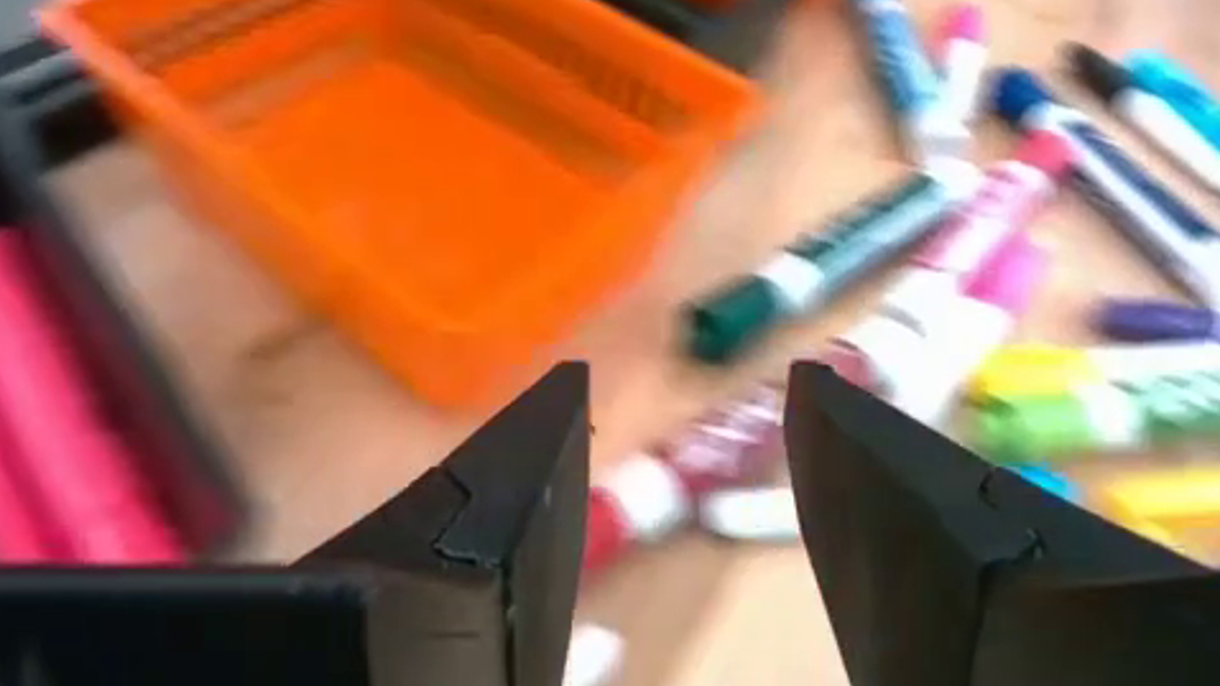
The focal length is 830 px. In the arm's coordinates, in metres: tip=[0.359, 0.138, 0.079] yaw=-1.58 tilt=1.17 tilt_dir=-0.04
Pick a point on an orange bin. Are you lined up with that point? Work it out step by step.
Orange bin: pixel (435, 128)
Where the gripper would land, going straight down: (637, 661)
Error right in the image ≈ -0.066 m
Error up in the image ≈ 0.161 m
Image right, in the arm's axes = (cos(yaw), sin(yaw)) = (cos(-1.58), sin(-1.58)) = (-0.009, -1.000)
Image up, in the arm's axes = (-sin(yaw), cos(yaw)) = (1.000, -0.009)
Move = error right × image right + error up × image up = -0.066 × (-0.009, -1.000) + 0.161 × (1.000, -0.009) = (0.162, 0.065) m
Target = tip + move = (0.359, 0.138) + (0.162, 0.065) = (0.521, 0.203) m
Distance to move = √(0.162² + 0.065²) = 0.175 m
Lined up (within 0.02 m)? 0.175 ≥ 0.02, so no
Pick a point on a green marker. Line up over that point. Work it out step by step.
Green marker: pixel (876, 228)
Where the gripper would land, going straight down: (637, 661)
Error right in the image ≈ 0.071 m
Error up in the image ≈ 0.119 m
Image right, in the arm's axes = (cos(yaw), sin(yaw)) = (cos(-1.58), sin(-1.58)) = (-0.009, -1.000)
Image up, in the arm's axes = (-sin(yaw), cos(yaw)) = (1.000, -0.009)
Move = error right × image right + error up × image up = 0.071 × (-0.009, -1.000) + 0.119 × (1.000, -0.009) = (0.118, -0.072) m
Target = tip + move = (0.359, 0.138) + (0.118, -0.072) = (0.477, 0.066) m
Distance to move = √(0.118² + (-0.072)²) = 0.138 m
Lined up before the move (within 0.02 m)? 0.138 ≥ 0.02, so no
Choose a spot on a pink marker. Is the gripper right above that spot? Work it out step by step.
Pink marker: pixel (65, 452)
Where the gripper would land, going straight down: (637, 661)
Error right in the image ≈ -0.120 m
Error up in the image ≈ 0.028 m
Image right, in the arm's axes = (cos(yaw), sin(yaw)) = (cos(-1.58), sin(-1.58)) = (-0.009, -1.000)
Image up, in the arm's axes = (-sin(yaw), cos(yaw)) = (1.000, -0.009)
Move = error right × image right + error up × image up = -0.120 × (-0.009, -1.000) + 0.028 × (1.000, -0.009) = (0.029, 0.120) m
Target = tip + move = (0.359, 0.138) + (0.029, 0.120) = (0.388, 0.258) m
Distance to move = √(0.029² + 0.120²) = 0.123 m
Lined up (within 0.02 m)? 0.123 ≥ 0.02, so no
